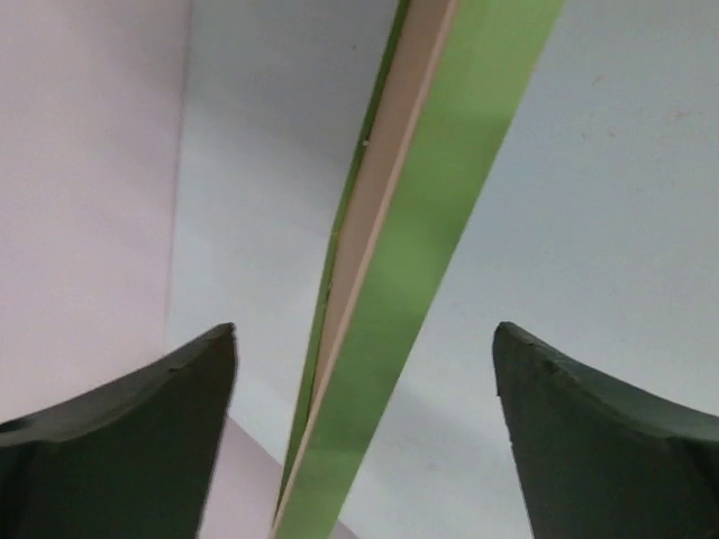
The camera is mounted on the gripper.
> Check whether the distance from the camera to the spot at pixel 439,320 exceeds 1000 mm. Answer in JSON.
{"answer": false}
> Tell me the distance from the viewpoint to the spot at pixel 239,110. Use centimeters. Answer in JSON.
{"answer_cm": 54.6}
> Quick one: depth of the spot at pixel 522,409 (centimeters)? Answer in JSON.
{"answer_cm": 11.9}
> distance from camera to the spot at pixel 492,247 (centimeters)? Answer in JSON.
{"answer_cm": 39.6}
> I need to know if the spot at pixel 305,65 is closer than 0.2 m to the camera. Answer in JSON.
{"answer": false}
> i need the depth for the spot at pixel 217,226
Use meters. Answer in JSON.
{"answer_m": 0.621}
